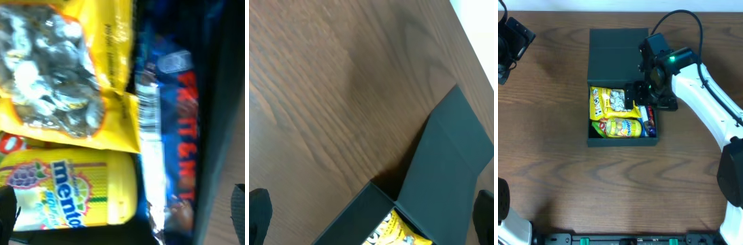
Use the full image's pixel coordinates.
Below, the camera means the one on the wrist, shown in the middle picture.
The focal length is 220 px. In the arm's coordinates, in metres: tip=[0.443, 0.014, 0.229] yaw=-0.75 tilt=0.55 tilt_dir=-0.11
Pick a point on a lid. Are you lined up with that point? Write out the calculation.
Lid: pixel (450, 163)
Going straight down, the gripper lands at: (293, 124)
Offset right in the picture ≈ 0.271 m
Offset up in the picture ≈ -0.085 m
Picture right, in the arm's axes = (cos(yaw), sin(yaw)) = (cos(-0.75), sin(-0.75)) = (0.732, -0.682)
Picture up, in the arm's axes = (-sin(yaw), cos(yaw)) = (0.682, 0.732)
Move = offset right * picture right + offset up * picture up = 0.271 * (0.732, -0.682) + (-0.085) * (0.682, 0.732) = (0.140, -0.247) m
Target = tip + move = (0.443, 0.014) + (0.140, -0.247) = (0.583, -0.233) m
Distance to move = sqrt(0.140^2 + (-0.247)^2) = 0.284 m
Lined up (within 0.02 m)? 0.284 >= 0.02, so no
